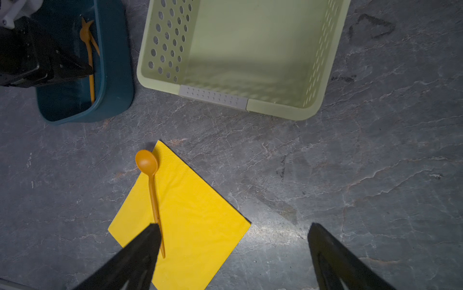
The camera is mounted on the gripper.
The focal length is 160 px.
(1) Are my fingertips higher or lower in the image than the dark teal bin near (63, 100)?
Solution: In the image, the fingertips appear lower than the dark teal bin near (63, 100).
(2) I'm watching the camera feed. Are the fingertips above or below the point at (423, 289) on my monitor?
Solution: The fingertips appear above the point at (423, 289) in the picture.
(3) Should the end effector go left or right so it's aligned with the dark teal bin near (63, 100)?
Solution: Left.
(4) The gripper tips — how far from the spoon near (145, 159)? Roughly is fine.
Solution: 9 in away.
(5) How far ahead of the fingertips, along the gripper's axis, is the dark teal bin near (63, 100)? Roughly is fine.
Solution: About 10 in.
